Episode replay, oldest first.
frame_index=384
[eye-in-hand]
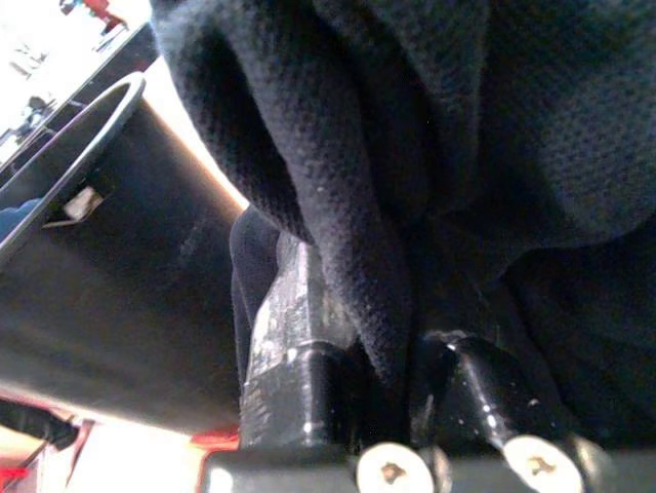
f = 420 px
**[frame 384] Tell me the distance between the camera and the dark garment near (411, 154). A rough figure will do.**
Looking through the camera, the dark garment near (411, 154) is about 2 inches away.

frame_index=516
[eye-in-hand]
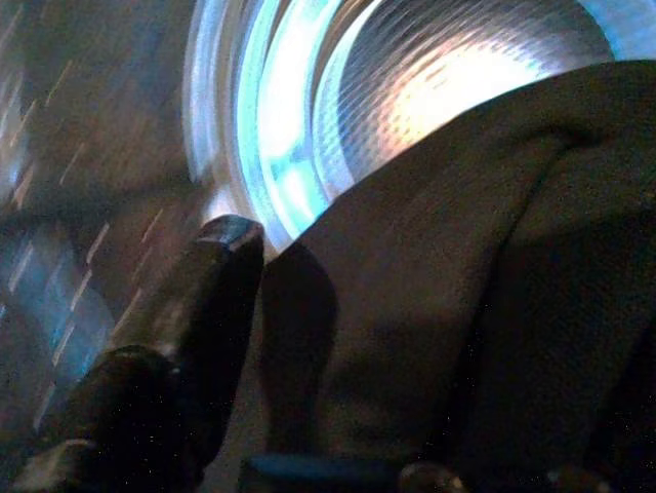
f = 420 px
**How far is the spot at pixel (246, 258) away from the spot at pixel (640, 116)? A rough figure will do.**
From the spot at pixel (246, 258) to the spot at pixel (640, 116) it is 3 inches.

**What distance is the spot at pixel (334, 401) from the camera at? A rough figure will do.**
Along the camera's viewing axis, the spot at pixel (334, 401) is 3 inches out.

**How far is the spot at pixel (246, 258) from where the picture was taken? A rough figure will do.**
The spot at pixel (246, 258) is at a depth of 3 inches.

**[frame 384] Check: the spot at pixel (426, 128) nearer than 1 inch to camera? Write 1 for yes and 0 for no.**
0

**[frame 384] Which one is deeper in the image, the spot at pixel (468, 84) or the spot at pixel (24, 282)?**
Of the spot at pixel (24, 282) and the spot at pixel (468, 84), the more distant from the viewpoint is the spot at pixel (24, 282).

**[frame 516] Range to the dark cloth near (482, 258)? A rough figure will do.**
The estimated depth of the dark cloth near (482, 258) from the camera is 3 inches.

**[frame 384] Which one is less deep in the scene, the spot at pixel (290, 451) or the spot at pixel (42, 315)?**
For the spot at pixel (290, 451) versus the spot at pixel (42, 315), closer to the camera is the spot at pixel (290, 451).

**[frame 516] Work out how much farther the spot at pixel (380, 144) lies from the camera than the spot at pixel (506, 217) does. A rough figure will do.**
From the viewpoint, the spot at pixel (380, 144) is farther than the spot at pixel (506, 217) by approximately 16 inches.

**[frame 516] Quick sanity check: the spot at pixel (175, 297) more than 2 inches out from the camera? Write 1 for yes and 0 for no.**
1

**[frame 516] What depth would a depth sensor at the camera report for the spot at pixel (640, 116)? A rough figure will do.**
Seen from the camera, the spot at pixel (640, 116) lies at a depth of 3 inches.

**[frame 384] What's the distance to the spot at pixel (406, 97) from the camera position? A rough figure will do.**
The distance from the camera to the spot at pixel (406, 97) is 2 inches.

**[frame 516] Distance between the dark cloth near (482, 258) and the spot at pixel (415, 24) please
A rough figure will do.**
A string stretched from the dark cloth near (482, 258) to the spot at pixel (415, 24) would measure 18 inches.

